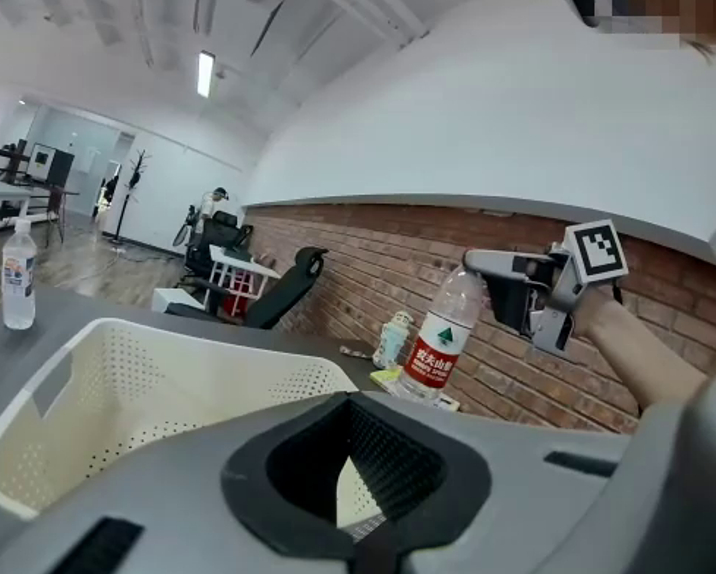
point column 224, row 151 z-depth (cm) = 354.2
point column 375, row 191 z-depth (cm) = 101.7
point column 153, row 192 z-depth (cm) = 295.6
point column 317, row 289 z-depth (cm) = 143.3
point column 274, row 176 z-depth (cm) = 251.6
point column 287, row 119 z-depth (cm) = 311.9
